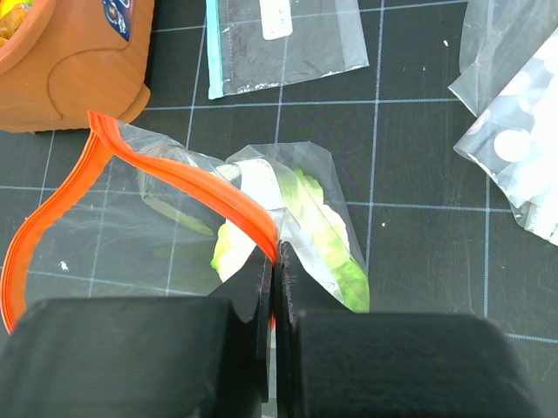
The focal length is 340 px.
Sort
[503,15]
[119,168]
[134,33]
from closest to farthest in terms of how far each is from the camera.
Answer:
1. [503,15]
2. [134,33]
3. [119,168]

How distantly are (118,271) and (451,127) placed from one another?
0.394 meters

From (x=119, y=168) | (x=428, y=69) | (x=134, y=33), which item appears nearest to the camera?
(x=428, y=69)

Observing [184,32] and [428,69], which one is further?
[184,32]

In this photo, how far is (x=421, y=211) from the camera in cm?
32.4

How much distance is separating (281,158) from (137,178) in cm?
18.3

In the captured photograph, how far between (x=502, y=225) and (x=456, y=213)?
0.130ft

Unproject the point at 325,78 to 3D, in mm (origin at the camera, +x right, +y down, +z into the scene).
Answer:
(49, -141, 369)

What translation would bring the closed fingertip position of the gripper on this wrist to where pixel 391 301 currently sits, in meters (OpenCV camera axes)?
(0.107, 0.069, 0.169)

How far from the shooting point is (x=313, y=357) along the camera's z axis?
31mm

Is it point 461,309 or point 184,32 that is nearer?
point 461,309

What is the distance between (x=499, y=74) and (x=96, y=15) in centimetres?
37.0

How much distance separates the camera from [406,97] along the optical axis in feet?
1.128

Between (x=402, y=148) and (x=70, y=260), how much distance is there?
408 millimetres

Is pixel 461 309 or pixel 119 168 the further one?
pixel 119 168

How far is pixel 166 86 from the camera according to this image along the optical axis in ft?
1.384

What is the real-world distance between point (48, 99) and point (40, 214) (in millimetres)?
224

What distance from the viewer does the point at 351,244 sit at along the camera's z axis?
1.083 feet

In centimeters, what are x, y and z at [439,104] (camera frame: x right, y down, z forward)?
(15.7, -10.3, 33.5)

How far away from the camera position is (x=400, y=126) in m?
0.341

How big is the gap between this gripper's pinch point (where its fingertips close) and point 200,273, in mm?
248

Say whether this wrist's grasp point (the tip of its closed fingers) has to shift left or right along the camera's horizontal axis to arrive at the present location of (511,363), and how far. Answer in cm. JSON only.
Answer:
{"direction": "right", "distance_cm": 2.5}

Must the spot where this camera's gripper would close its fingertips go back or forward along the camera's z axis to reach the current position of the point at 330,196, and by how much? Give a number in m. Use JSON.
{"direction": "forward", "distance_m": 0.198}

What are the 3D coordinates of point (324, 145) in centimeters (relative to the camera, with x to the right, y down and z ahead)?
(4.7, -6.6, 35.8)

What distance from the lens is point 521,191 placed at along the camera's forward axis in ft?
0.899

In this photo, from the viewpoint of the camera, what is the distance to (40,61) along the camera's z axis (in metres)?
0.286

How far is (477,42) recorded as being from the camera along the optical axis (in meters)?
0.286
